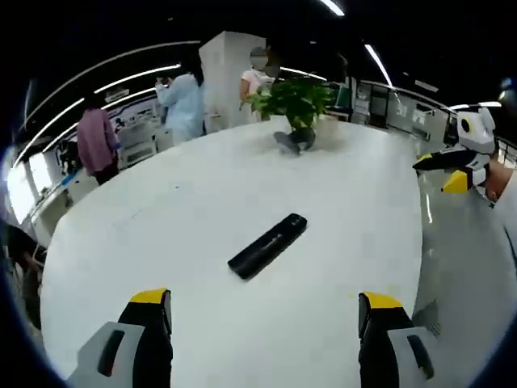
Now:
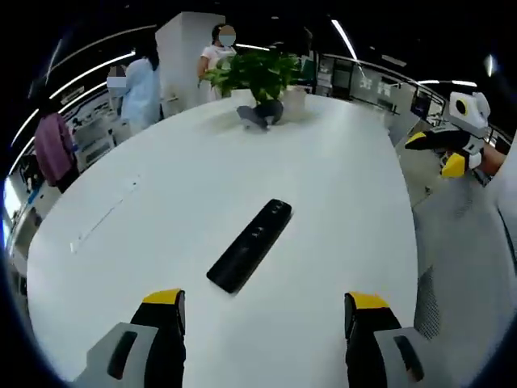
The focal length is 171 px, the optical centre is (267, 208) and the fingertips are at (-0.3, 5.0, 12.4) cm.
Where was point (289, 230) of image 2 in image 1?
[303, 239]
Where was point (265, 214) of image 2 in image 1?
[284, 224]
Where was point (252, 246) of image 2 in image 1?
[269, 246]
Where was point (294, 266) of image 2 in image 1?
[301, 268]
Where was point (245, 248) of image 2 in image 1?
[264, 247]
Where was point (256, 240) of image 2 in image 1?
[273, 243]
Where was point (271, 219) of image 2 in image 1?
[288, 229]
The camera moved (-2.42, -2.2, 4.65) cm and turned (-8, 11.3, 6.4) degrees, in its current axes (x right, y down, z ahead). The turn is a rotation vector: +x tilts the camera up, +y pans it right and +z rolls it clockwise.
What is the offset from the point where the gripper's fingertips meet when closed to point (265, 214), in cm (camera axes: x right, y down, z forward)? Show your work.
Match in image 1: (284, 224)
Lens distortion: small
With the camera's turn undone = (284, 224) rotated by (8, -11.3, -6.4) degrees = (251, 200)
Disparity in x = 251 - 265 = -14 px
Pixels from centre = 251 - 267 = -16 px
Depth = (focal length * move right - pixels from centre * move ahead) / disparity = (171 * (-2.42) - (-16) * 4.65) / (-14) = (-413.82 - (-74.4)) / (-14) = -339.42 / (-14) = 24.2 cm
Right of the camera = (x - centre x) * depth / focal length = (265 - 267) * 24.2 / 171 = -0.3 cm
Down from the camera = (y - centre y) * depth / focal length = (214 - 208) * 24.2 / 171 = 0.8 cm
From the fingertips = (right, down, depth) - fingertips = (-0.3, 0.8, 24.2) - (-0.3, 5.0, 12.4) = (0.0, -4.2, 11.8) cm
Is that point where the fingertips would close? no
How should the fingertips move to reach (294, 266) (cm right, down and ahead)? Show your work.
Match in image 1: (301, 268)
Lens distortion: small
With the camera's turn undone = (301, 268) rotated by (8, -11.3, -6.4) degrees = (271, 239)
Disparity in y = 239 - 266 = -27 px
Pixels from centre = 239 - 208 = 31 px
Depth = (focal length * move down - pixels from centre * move ahead) / disparity = (171 * (-2.2) - 31 * 4.65) / (-27) = (-376.2 - 144.15) / (-27) = -520.35 / (-27) = 19.3 cm
Right of the camera ~ 3.2 cm
Down from the camera ~ 6.9 cm
From the fingertips = (right, down, depth) - fingertips = (3.2, 6.9, 19.3) - (-0.3, 5.0, 12.4) = (3.5, 1.9, 6.9) cm
Is that point where the fingertips would close? no
